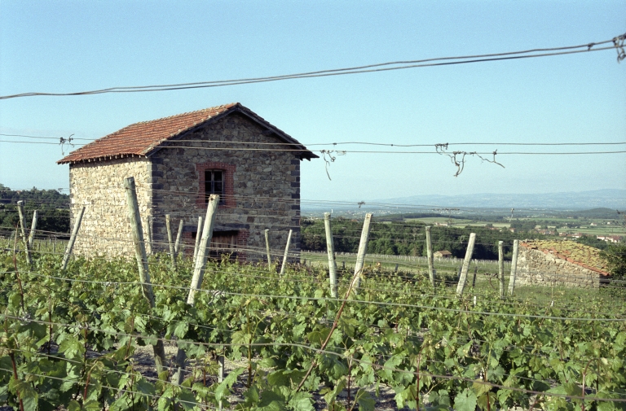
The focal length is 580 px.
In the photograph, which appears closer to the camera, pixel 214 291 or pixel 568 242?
pixel 214 291

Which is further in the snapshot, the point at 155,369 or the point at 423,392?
the point at 155,369

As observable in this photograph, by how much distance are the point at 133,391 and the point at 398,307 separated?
12.4ft

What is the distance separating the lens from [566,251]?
976 inches

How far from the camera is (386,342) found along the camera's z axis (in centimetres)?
493

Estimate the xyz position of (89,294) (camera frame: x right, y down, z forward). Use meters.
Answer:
(-2.33, 0.92, 6.00)

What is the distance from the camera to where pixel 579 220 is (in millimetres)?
13641

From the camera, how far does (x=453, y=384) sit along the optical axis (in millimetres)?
4277

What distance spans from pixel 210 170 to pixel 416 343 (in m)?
10.5

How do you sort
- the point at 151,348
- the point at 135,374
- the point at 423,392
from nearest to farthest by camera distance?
the point at 135,374
the point at 423,392
the point at 151,348

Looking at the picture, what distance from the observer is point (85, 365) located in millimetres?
3500

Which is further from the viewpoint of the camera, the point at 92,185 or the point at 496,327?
the point at 92,185

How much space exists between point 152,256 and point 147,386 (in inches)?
322

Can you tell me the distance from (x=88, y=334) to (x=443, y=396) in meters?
3.16

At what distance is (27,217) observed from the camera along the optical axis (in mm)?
21141

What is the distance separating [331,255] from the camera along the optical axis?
284 inches

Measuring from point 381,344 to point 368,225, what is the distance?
9.09 ft

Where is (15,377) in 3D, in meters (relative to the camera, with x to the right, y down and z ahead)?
(-1.73, 1.00, 3.36)

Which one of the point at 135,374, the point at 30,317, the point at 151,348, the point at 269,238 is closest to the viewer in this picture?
the point at 135,374

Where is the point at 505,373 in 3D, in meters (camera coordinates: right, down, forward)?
(1.52, 1.32, 4.55)

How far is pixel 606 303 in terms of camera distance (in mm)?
12984

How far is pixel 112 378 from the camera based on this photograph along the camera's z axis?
345 centimetres

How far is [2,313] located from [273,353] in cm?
204
